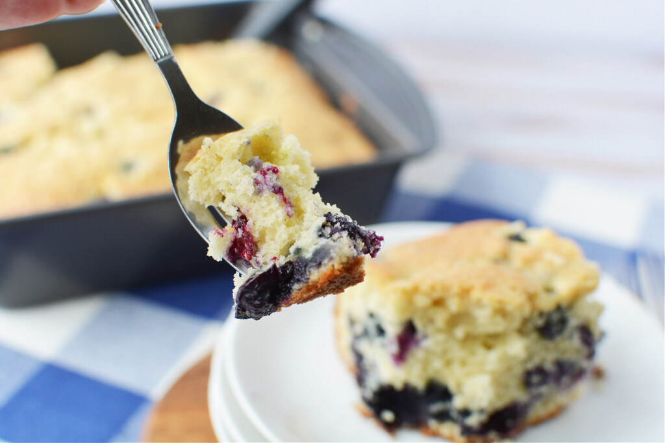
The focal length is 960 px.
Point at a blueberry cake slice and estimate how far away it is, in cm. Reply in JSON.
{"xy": [276, 221], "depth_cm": 24.3}
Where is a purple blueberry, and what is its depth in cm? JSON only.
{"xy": [353, 233], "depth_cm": 23.6}
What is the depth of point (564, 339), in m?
0.333
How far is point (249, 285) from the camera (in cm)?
23.1
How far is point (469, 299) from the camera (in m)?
0.316
